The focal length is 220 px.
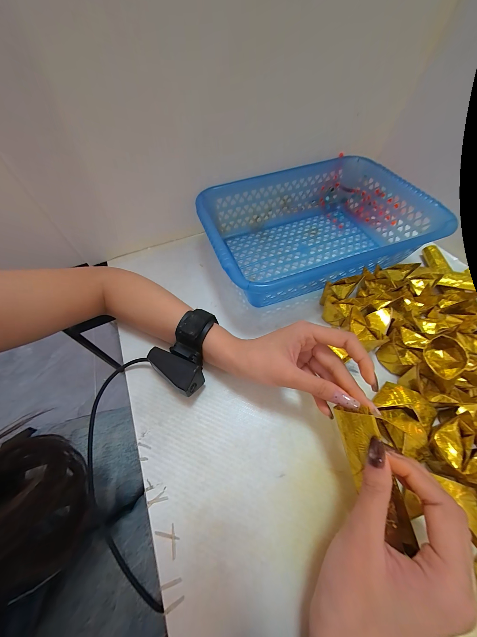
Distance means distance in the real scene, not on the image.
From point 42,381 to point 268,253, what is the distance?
50.98 inches

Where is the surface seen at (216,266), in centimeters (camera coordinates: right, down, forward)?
(-3.9, -9.1, 37.7)

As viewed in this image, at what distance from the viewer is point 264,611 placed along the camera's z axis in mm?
172

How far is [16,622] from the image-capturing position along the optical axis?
0.872 ft

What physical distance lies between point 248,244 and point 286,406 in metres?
0.28

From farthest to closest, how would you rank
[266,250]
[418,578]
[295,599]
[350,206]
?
[350,206]
[266,250]
[295,599]
[418,578]

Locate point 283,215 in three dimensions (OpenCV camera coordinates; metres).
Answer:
(0.090, -0.207, 0.434)

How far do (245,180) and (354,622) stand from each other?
1.586ft

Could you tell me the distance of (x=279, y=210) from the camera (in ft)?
1.40

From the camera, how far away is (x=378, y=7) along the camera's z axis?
0.23 m

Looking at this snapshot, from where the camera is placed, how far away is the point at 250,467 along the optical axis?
0.22 meters

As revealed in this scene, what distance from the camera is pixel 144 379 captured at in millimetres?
276

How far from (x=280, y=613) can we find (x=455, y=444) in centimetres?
21.6

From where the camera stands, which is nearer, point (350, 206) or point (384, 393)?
point (384, 393)

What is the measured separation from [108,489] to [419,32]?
75.7 centimetres

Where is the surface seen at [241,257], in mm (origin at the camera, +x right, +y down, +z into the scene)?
(6, -108, 386)

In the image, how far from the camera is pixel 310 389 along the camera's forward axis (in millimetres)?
198

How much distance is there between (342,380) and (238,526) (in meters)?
0.17

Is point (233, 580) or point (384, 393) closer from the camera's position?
point (233, 580)

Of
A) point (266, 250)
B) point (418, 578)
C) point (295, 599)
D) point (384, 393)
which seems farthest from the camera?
point (266, 250)

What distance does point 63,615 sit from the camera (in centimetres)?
25.4

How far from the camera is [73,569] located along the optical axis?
0.942 feet

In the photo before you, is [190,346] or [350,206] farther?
[350,206]
